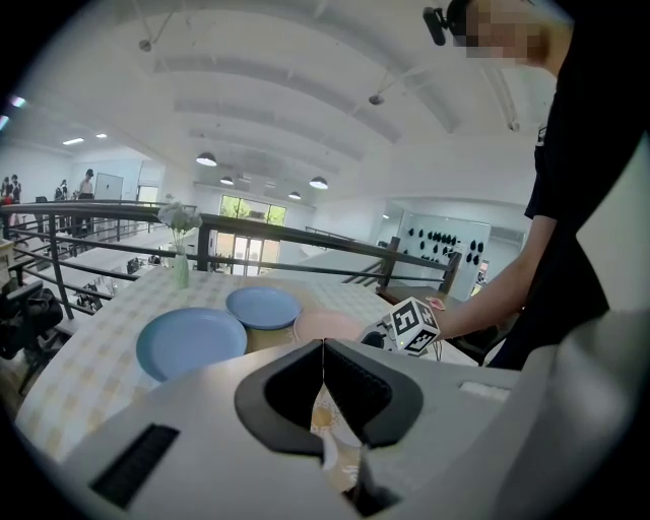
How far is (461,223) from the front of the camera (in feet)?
9.933

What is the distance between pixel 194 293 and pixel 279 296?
0.321 metres

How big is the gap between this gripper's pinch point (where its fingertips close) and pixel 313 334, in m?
0.367

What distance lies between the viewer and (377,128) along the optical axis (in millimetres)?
2632

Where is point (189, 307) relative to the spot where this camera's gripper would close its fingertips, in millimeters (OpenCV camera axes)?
(-431, 91, 267)

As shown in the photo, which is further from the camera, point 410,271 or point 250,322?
point 410,271

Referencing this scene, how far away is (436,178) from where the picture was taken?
95.55 inches

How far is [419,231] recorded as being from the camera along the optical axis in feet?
13.219

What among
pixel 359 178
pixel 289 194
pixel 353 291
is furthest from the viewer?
pixel 289 194

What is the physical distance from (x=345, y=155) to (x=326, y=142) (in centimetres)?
68.2

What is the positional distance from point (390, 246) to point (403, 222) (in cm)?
177.5

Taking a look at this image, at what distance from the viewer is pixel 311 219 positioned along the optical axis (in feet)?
19.568

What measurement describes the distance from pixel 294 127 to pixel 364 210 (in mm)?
2842

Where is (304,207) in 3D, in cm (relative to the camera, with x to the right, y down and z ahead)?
(-82.6, -212.9, 588.2)

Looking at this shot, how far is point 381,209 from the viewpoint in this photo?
12.616ft

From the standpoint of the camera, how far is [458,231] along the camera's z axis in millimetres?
3089

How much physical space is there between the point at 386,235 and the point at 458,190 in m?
2.592

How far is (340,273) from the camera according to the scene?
1.172 meters

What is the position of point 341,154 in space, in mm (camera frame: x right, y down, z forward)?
(469, -2978, 3782)

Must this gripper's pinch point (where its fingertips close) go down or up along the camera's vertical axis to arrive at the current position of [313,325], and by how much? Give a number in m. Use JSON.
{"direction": "down", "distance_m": 0.153}

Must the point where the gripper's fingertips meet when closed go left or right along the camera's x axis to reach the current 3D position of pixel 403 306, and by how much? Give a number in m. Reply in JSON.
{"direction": "right", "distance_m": 0.148}

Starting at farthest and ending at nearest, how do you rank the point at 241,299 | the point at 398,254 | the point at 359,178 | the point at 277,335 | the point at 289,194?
the point at 289,194 → the point at 359,178 → the point at 398,254 → the point at 241,299 → the point at 277,335

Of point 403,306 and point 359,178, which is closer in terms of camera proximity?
point 403,306

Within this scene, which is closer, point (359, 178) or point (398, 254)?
point (398, 254)

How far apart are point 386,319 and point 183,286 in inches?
26.38

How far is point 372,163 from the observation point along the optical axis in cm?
370.8

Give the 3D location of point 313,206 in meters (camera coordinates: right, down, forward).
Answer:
(-0.460, -2.155, 5.853)
